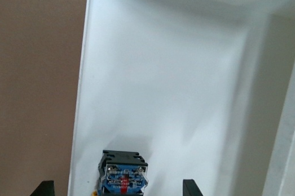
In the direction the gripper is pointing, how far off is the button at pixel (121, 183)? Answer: 1.9 cm
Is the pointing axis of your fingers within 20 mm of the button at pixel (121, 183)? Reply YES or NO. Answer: YES
